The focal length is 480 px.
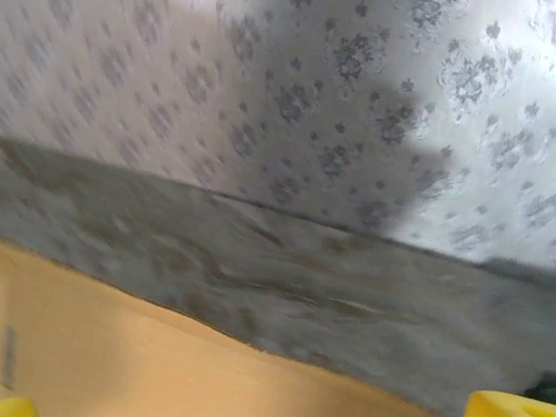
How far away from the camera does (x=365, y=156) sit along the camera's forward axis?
1.834 feet

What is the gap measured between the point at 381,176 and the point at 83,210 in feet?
1.280

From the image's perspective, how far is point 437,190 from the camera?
55.7cm

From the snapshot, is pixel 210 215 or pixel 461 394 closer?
pixel 461 394

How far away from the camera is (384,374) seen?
483 millimetres

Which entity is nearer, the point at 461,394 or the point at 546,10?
the point at 546,10

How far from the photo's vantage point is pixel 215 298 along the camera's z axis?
0.540 m

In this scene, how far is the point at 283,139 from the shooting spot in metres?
0.579

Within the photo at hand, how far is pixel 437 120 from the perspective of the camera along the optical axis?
0.503 meters

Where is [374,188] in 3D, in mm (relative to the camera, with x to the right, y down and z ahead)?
(115, -23, 583)

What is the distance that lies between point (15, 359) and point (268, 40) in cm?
37.9

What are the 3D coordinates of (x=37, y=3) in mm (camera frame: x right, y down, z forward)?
(-287, -245, 562)

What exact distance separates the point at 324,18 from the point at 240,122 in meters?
0.163

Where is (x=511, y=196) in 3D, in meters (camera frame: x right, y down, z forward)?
(0.253, -0.012, 0.533)

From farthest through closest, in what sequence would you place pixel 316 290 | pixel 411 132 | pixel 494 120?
pixel 316 290, pixel 411 132, pixel 494 120

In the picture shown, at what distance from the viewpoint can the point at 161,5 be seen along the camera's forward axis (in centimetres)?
51.6

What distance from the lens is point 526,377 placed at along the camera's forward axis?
0.491 meters

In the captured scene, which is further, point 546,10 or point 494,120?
point 494,120

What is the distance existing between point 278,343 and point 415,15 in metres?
0.345

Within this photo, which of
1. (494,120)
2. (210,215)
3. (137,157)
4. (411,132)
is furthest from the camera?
(137,157)

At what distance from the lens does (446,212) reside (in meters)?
0.572

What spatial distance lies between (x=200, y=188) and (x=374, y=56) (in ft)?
1.008

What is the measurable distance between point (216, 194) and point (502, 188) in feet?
1.169
